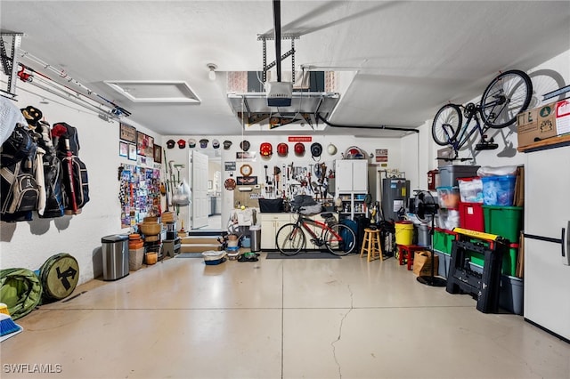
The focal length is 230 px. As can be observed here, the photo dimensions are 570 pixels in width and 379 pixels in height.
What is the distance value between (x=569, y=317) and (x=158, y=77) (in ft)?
15.3

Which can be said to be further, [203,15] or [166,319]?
[166,319]

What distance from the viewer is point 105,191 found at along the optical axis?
3.74 metres

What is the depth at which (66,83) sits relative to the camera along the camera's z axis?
291 cm

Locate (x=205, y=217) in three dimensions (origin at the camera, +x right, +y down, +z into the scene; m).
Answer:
(-2.21, 0.78, 6.45)

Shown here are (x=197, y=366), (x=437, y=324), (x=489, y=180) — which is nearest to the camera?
(x=197, y=366)

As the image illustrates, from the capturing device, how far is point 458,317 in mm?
2373

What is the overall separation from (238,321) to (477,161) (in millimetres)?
3915

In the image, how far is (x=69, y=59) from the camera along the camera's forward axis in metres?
2.42

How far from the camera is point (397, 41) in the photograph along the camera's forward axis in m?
2.14

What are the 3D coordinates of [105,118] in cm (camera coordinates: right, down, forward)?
(-288, -114, 372)

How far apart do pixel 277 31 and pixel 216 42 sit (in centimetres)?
66

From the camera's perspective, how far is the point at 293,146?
5652 mm

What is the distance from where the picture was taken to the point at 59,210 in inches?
108

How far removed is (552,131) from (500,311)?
1884 millimetres

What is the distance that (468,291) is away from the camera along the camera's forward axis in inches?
110

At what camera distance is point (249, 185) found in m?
5.68

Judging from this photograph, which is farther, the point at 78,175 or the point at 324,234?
the point at 324,234

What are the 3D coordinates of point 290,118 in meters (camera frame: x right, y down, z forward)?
(0.13, -1.57, 5.15)

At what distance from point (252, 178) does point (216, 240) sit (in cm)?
166

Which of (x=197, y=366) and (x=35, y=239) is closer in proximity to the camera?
(x=197, y=366)

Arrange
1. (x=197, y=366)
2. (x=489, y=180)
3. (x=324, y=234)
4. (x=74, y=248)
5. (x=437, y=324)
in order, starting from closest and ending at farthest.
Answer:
(x=197, y=366) < (x=437, y=324) < (x=489, y=180) < (x=74, y=248) < (x=324, y=234)

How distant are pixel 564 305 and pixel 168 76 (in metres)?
4.48
